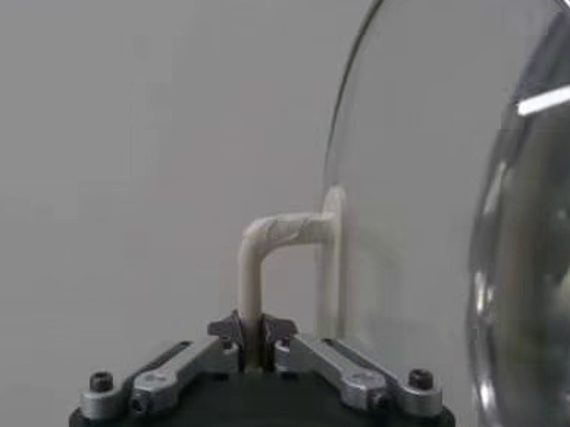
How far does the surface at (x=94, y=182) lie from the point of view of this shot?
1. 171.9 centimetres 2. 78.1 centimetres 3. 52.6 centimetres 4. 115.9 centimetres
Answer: 3
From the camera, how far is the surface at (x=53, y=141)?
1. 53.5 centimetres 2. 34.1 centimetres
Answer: 1
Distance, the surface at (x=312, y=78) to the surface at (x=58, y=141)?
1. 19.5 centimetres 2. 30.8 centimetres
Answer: 2
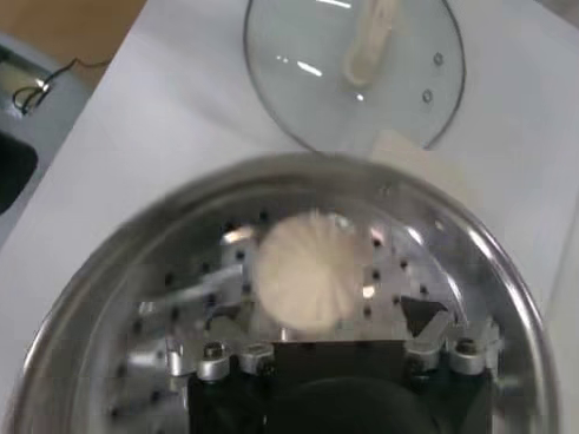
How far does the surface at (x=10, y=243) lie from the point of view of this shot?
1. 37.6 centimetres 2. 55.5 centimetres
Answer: 1
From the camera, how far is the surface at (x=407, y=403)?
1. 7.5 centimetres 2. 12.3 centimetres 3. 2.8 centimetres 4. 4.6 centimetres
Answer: 2
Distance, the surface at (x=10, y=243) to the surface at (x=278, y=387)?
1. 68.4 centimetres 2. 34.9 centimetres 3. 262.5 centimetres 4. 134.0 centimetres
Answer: 2
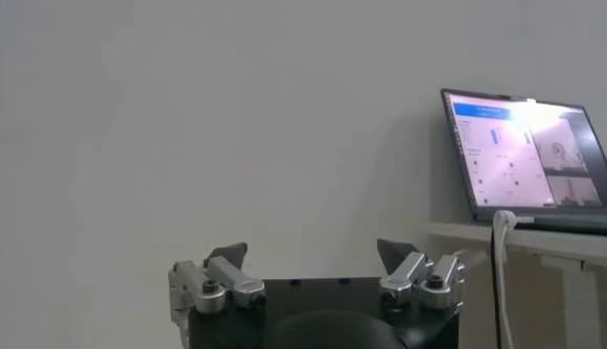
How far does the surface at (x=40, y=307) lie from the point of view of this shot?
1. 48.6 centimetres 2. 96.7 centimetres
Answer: 1
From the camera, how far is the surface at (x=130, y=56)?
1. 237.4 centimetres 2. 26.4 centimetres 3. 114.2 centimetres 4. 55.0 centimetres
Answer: 4
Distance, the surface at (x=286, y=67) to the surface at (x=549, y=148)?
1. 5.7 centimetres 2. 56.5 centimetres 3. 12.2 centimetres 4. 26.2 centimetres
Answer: 2
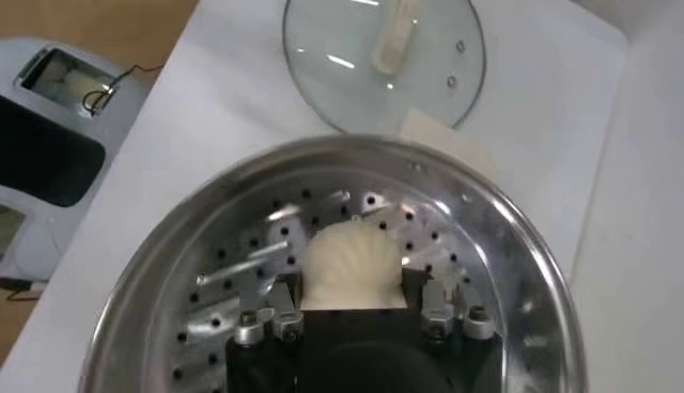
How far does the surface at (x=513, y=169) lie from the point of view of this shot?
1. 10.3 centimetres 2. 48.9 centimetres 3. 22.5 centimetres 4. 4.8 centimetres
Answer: 2
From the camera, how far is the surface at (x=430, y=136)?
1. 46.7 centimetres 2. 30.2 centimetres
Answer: 1
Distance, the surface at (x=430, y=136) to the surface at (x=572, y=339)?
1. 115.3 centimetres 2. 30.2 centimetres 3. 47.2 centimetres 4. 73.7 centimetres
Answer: 2
